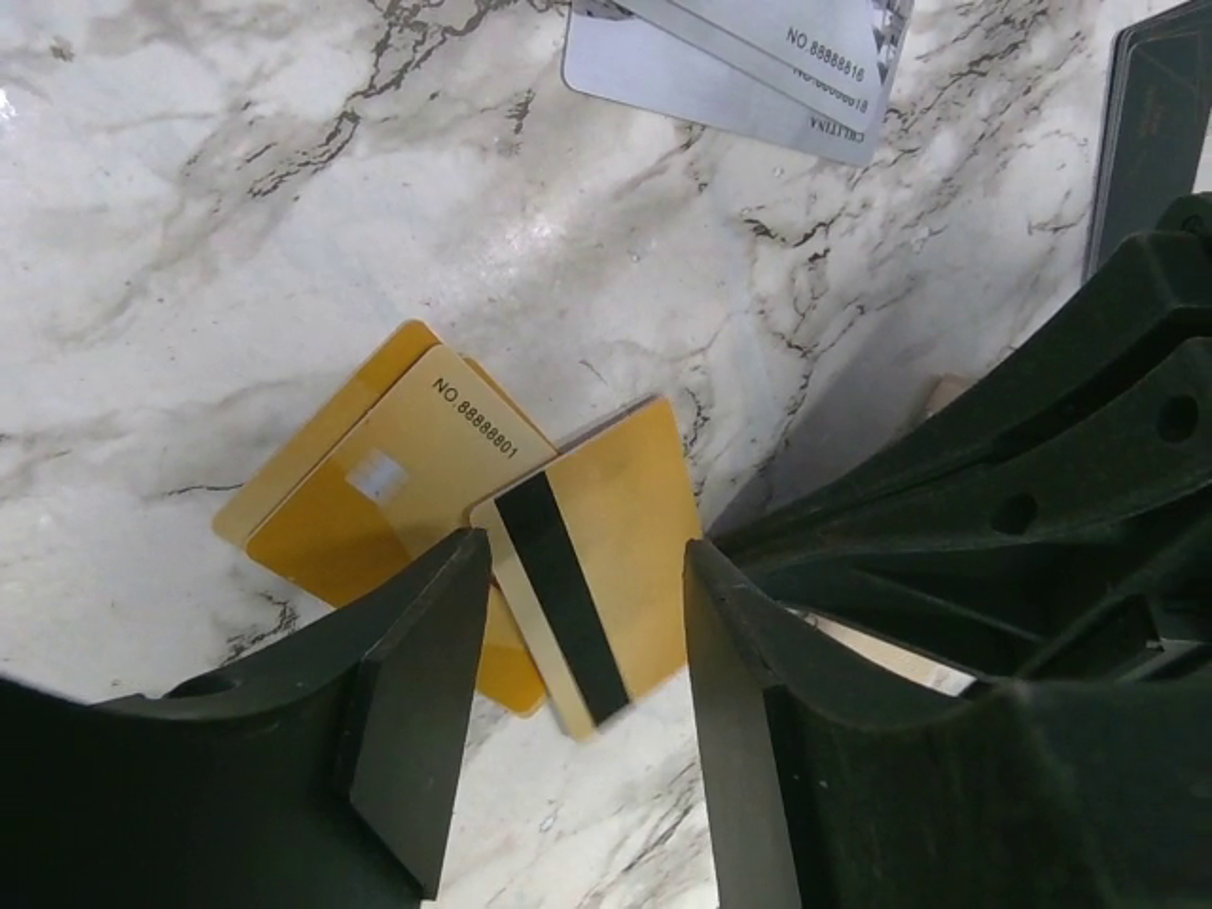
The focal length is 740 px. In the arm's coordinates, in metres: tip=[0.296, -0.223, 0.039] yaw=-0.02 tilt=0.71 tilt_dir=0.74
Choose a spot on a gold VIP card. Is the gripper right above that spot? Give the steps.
Gold VIP card: at (389, 464)
Spot straight below the gripper: (531, 515)
Error right in the picture: about -0.030 m
Error up in the picture: about 0.018 m
Picture right, in the arm's axes = (cos(yaw), sin(yaw)) = (cos(-0.02), sin(-0.02)) = (1.000, -0.020)
Picture up, in the arm's axes = (-sin(yaw), cos(yaw)) = (0.020, 1.000)
Move = error right * picture right + error up * picture up = -0.030 * (1.000, -0.020) + 0.018 * (0.020, 1.000) = (-0.030, 0.019) m
Goal = tip + move = (0.296, -0.223) + (-0.030, 0.019) = (0.266, -0.204) m
Distance to move = sqrt((-0.030)^2 + 0.019^2) = 0.036 m
Lined up (within 0.02 m)? 0.036 >= 0.02, so no
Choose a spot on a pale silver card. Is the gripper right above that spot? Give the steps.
Pale silver card: at (625, 61)
Spot straight below the gripper: (531, 515)
Error right in the picture: about 0.023 m
Error up in the picture: about 0.090 m
Picture right, in the arm's axes = (cos(yaw), sin(yaw)) = (cos(-0.02), sin(-0.02)) = (1.000, -0.020)
Picture up, in the arm's axes = (-sin(yaw), cos(yaw)) = (0.020, 1.000)
Move = error right * picture right + error up * picture up = 0.023 * (1.000, -0.020) + 0.090 * (0.020, 1.000) = (0.025, 0.090) m
Goal = tip + move = (0.296, -0.223) + (0.025, 0.090) = (0.321, -0.133) m
Distance to move = sqrt(0.025^2 + 0.090^2) = 0.093 m
Lined up (within 0.02 m)? 0.093 >= 0.02, so no
